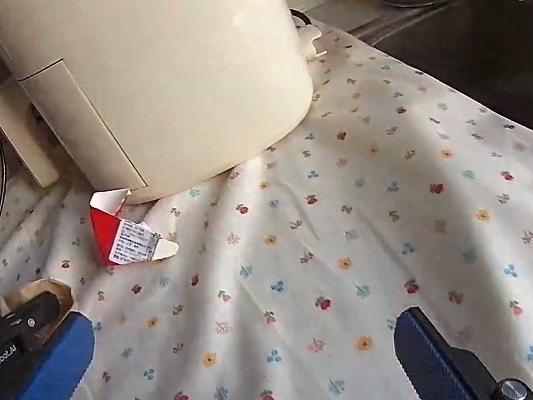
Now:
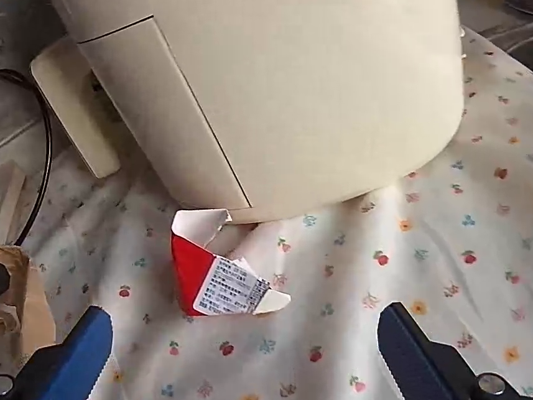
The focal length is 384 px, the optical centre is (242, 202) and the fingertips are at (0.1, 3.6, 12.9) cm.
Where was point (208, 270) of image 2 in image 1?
[117, 230]
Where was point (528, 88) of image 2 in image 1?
[374, 67]
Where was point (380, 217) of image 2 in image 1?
[244, 181]
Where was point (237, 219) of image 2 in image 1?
[141, 198]
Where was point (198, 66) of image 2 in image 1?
[94, 91]
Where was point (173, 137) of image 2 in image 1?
[88, 144]
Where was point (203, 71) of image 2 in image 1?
[98, 93]
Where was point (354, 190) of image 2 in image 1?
[223, 165]
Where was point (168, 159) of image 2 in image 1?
[87, 160]
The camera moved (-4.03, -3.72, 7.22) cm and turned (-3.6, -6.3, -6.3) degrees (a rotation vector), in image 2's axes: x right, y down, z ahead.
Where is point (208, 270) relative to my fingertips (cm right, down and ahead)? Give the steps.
In image 1: (117, 230)
Lens distortion: small
With the camera's turn undone = (117, 230) rotated by (3.6, 6.3, 6.3) degrees = (161, 194)
Disparity in y = 194 - 270 = -76 px
Pixels from centre = 194 - 202 = -8 px
Depth = (focal length · move down - pixels from centre · move ahead) / disparity = (384 · (-3.72) - (-8) · 7.22) / (-76) = (-1428.48 - (-57.76)) / (-76) = -1370.72 / (-76) = 18.0 cm
Right of the camera = (x - centre x) · depth / focal length = (208 - 242) · 18.0 / 384 = -1.6 cm
Down from the camera = (y - centre y) · depth / focal length = (270 - 202) · 18.0 / 384 = 3.2 cm
Offset = (right, down, depth) - fingertips = (-1.6, 3.2, 18.0) - (0.1, 3.6, 12.9) = (-1.7, -0.4, 5.1) cm
Would closing now pinch that exact spot? no
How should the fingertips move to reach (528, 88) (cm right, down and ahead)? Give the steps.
In image 1: (374, 67)
Lens distortion: too large to triangulate
Estimated depth ≈ 19.8 cm
Right of the camera ≈ 19.4 cm
Down from the camera ≈ -7.8 cm
Offset = (right, down, depth) - fingertips = (19.4, -7.8, 19.8) - (0.1, 3.6, 12.9) = (19.3, -11.4, 6.9) cm
Would closing now pinch that exact spot? no
